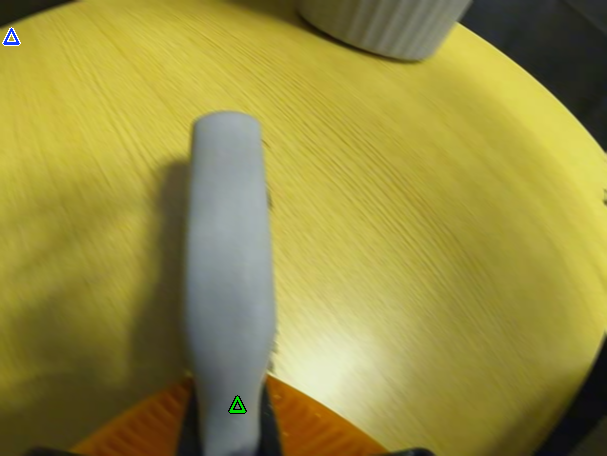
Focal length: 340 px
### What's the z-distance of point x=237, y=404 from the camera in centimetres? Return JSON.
{"answer_cm": 9.8}

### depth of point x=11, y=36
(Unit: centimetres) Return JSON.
{"answer_cm": 20.7}

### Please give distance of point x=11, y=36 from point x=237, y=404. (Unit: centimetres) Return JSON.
{"answer_cm": 44.5}

